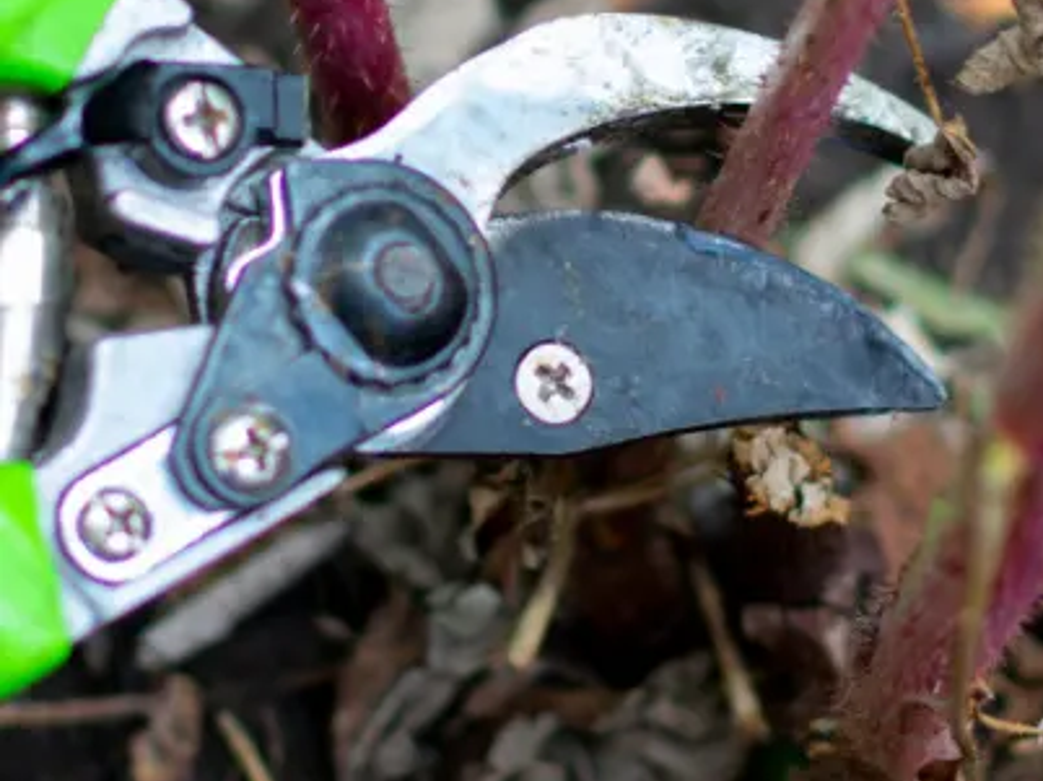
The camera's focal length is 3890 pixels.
which is deeper pixel (x=382, y=649) or the black blade located at (x=660, y=341) pixel (x=382, y=649)
What's the z-distance of the curved metal blade located at (x=600, y=99) from the camera in millimeters? Just the number. 398
So how far away from us is pixel (x=797, y=598) in this picture in millimeters? Just the number. 441
